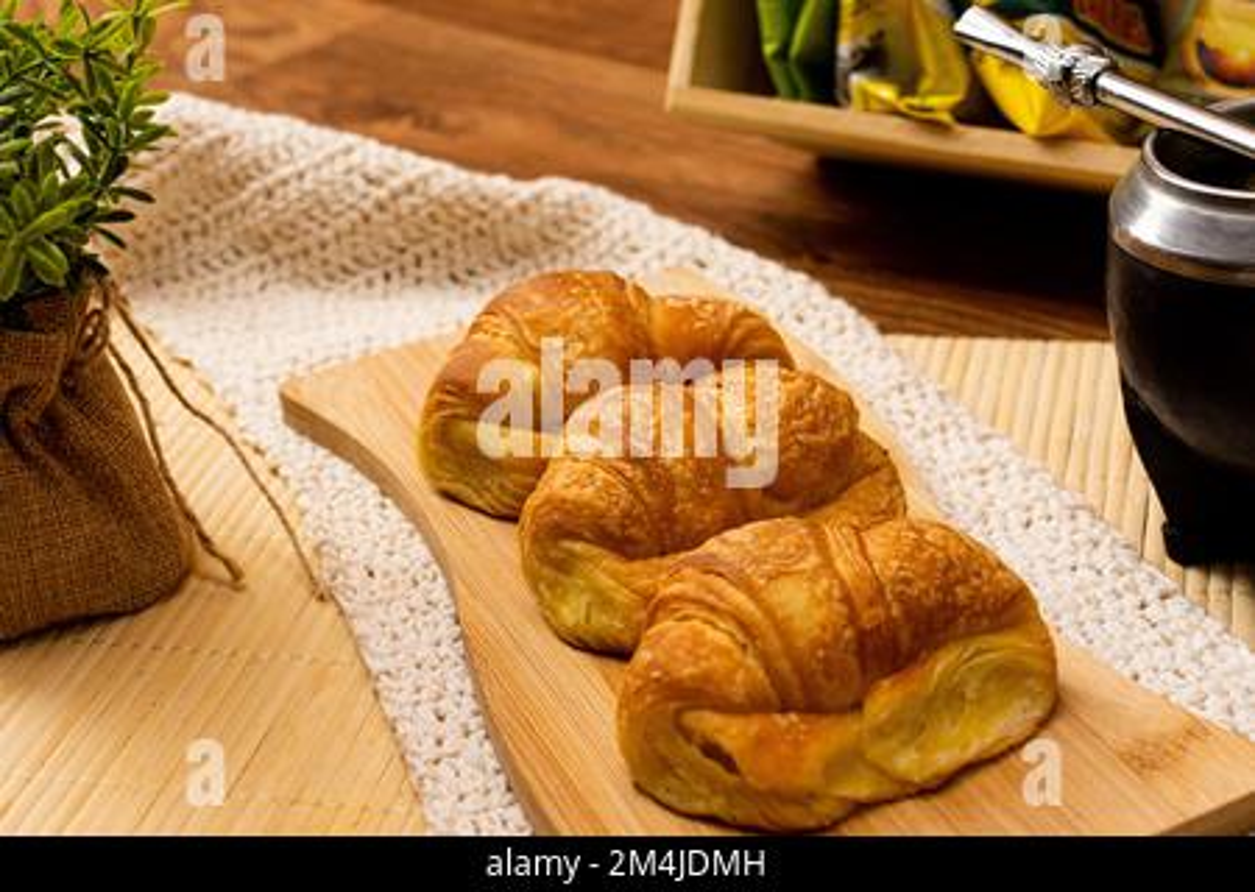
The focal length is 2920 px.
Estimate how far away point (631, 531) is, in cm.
81.5
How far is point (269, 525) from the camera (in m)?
0.94
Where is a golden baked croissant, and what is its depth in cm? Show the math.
Position in the image: (826, 670)
Edge pixels: (620, 714), (1044, 625)
Apparent span = sqrt((1044 - 620)**2 + (714 - 625)**2) = 433 px
Real span ~ 11.3 cm
Distance = focal length * real span / apparent span = 2920 * 11.3 / 433 = 76.2 cm
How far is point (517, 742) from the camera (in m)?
0.79
